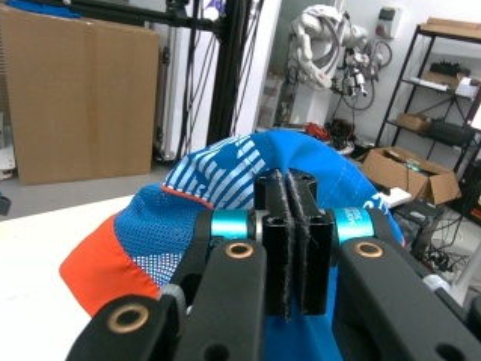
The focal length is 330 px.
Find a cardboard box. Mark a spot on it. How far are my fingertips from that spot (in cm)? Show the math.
Where the fingertips would meet: at (274, 204), depth ≈ 11.2 cm
Cardboard box: at (80, 62), depth ≈ 165.1 cm
Forward = object depth - fingertip depth = 165.1 - 11.2 = 153.9 cm
Right of the fingertips ≈ -85.8 cm
Down from the fingertips ≈ -60.6 cm
Total distance = sqrt(forward^2 + right^2 + down^2) = sqrt(153.9^2 + (-85.8)^2 + (-60.6)^2) = 186.3 cm
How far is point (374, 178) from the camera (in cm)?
250.7
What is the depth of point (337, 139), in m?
3.264
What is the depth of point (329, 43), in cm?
286.5
